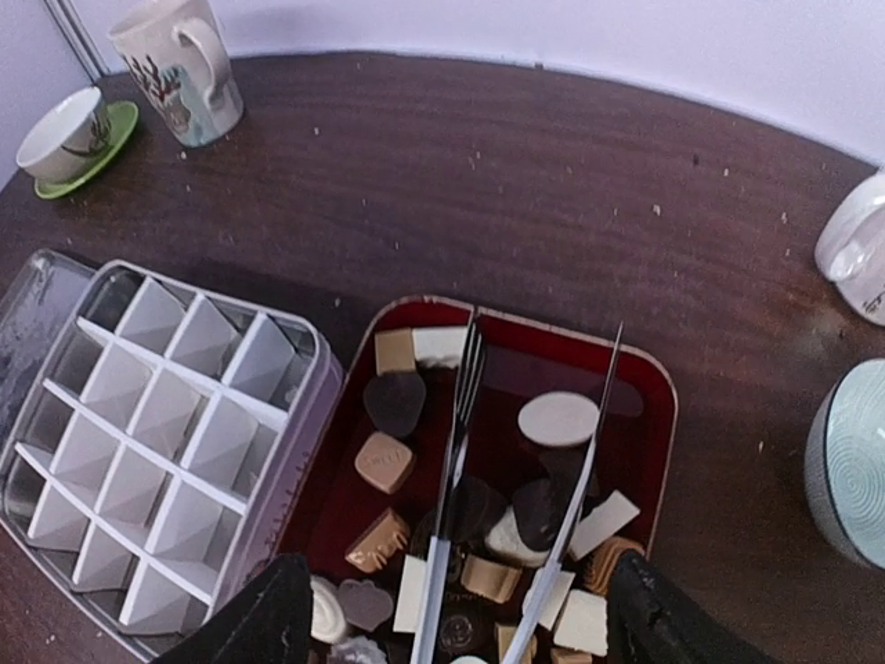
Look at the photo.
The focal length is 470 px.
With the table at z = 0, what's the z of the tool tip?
Around 13.0 cm.

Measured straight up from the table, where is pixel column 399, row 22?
Around 2.1 cm.

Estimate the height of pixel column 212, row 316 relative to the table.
Around 3.8 cm.

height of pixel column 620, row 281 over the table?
Around 0.0 cm.

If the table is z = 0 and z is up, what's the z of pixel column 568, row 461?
Around 1.5 cm.

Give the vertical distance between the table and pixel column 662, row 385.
Around 1.6 cm.

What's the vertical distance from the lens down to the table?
Around 23.6 cm.

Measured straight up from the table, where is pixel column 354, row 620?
Around 1.8 cm.

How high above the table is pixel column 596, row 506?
Around 1.7 cm.

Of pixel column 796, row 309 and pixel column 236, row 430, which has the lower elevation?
Pixel column 796, row 309.

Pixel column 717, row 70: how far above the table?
Around 2.2 cm.

